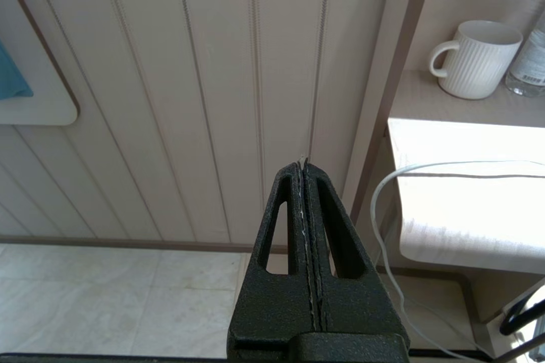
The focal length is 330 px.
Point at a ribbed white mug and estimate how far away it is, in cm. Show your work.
Position in the image: (483, 46)
Edge pixels: (447, 41), (504, 73)
Size in pixels = √((504 − 447)² + (73 − 41)²) = 65 px
True size ≈ 10.2 cm
Distance from the camera = focal length × true size ÷ size in pixels = 330 × 10.2 ÷ 65 = 51.8 cm
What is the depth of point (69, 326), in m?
1.048
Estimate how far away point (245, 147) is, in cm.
82.1
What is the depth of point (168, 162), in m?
0.880
